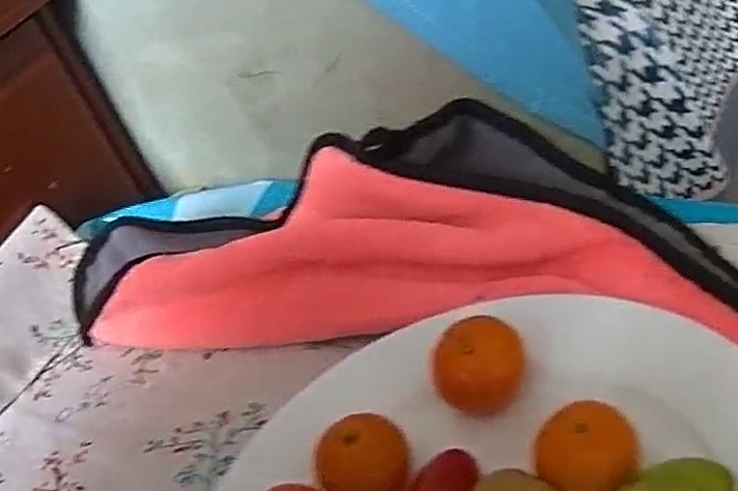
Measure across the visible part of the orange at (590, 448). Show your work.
Real size ≈ 3.0 cm
Edge pixels: (547, 483), (626, 420)
Size in pixels = √((626 - 547)² + (483 - 420)²) = 101 px
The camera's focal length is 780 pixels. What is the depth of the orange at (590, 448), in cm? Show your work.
Depth = focal length · real size / size in pixels = 780 · 3.0 / 101 = 23.2 cm
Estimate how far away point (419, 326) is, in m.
0.30
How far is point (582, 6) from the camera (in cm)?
36.1
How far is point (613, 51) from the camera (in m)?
0.36
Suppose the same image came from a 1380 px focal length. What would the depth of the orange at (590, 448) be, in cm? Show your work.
Depth = focal length · real size / size in pixels = 1380 · 3.0 / 101 = 41.0 cm
